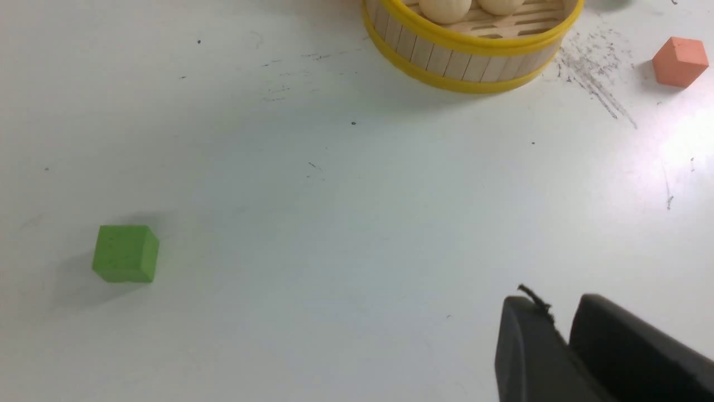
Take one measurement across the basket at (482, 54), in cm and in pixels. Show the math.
Physical span ≈ 18.2 cm
Opposite edges: (376, 46), (559, 46)
Span in the image = 559 − 376 = 183 px
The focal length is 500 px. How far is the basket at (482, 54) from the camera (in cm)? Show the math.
Depth = focal length × physical span / span in the image = 500 × 18.2 / 183 = 49.7 cm
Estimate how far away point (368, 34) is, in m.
0.540
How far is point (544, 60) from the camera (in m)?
0.513
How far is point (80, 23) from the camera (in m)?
0.511
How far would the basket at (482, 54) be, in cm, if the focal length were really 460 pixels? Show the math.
Depth = focal length × physical span / span in the image = 460 × 18.2 / 183 = 45.7 cm
